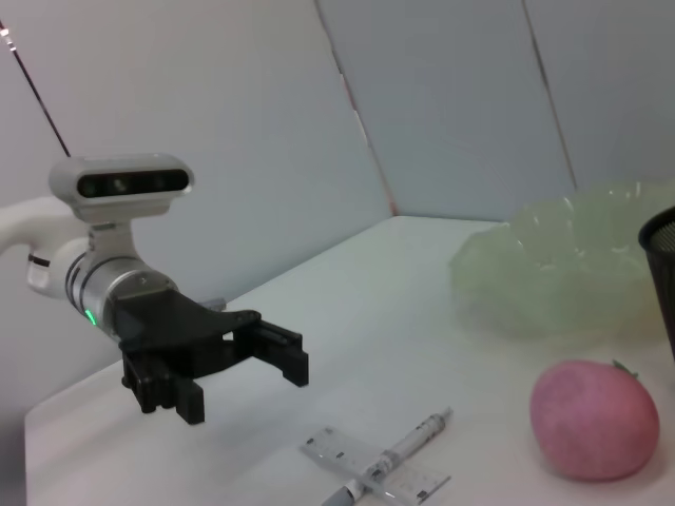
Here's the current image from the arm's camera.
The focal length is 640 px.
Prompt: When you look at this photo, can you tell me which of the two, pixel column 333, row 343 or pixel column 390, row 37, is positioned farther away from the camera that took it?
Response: pixel column 390, row 37

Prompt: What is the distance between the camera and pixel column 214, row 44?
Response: 88.9 cm

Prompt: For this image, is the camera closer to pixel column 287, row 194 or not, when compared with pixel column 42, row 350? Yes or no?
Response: no

